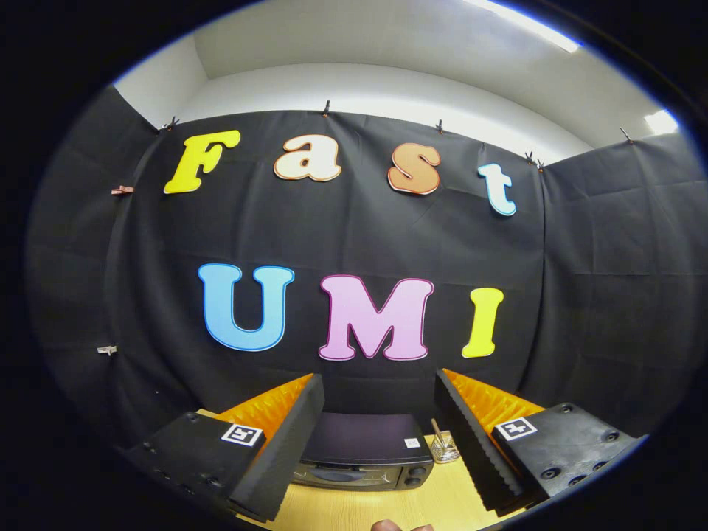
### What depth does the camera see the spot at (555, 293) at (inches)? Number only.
32.1

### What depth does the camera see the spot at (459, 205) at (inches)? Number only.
36.2

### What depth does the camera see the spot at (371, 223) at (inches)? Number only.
32.9

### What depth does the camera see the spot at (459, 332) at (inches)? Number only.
31.0

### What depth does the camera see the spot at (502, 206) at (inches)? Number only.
37.8

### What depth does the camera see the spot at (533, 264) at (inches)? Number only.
36.1

